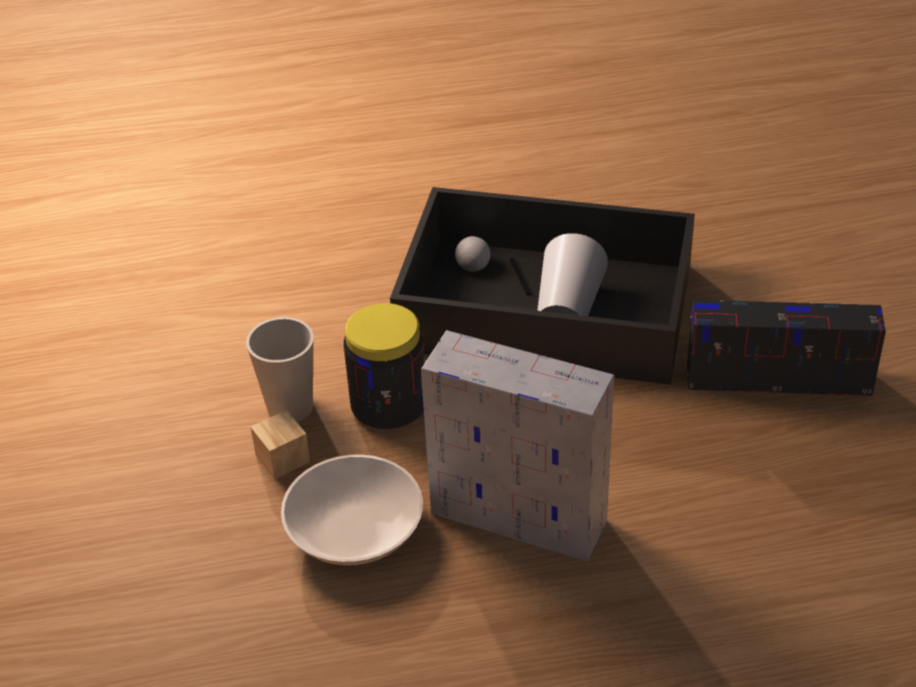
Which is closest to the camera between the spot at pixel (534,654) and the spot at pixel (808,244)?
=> the spot at pixel (534,654)
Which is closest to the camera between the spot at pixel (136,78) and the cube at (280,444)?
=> the cube at (280,444)
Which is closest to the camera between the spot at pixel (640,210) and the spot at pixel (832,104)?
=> the spot at pixel (640,210)
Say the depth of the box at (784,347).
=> 1.53 meters
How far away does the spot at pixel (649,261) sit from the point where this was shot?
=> 1.73 meters
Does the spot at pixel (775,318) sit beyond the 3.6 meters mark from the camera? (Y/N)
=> N
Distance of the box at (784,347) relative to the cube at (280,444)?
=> 0.52 meters
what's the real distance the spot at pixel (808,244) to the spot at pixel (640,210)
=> 0.22 meters
